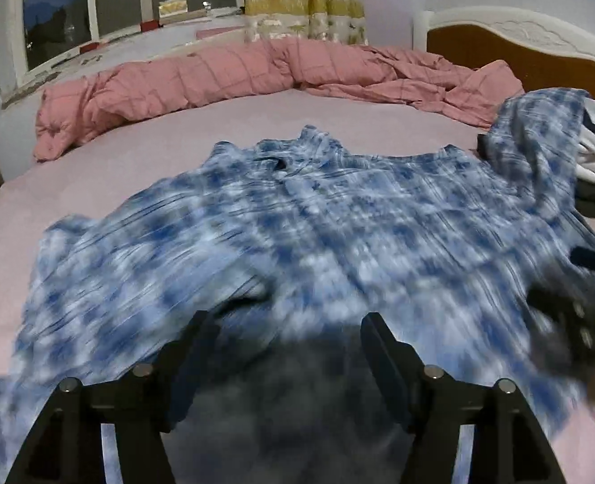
Input: From where this photo was taken, how far away is the point at (x=354, y=408), in cm? Don't use digits.
Output: eleven centimetres
Input: For this image, determine the depth of the point at (x=109, y=87). [cm] Don't use digits.
Output: sixty-two centimetres
Input: Give the 3D distance separating the point at (x=109, y=87) and the point at (x=317, y=207). [cm] Don't use digits.
Output: eighty-four centimetres
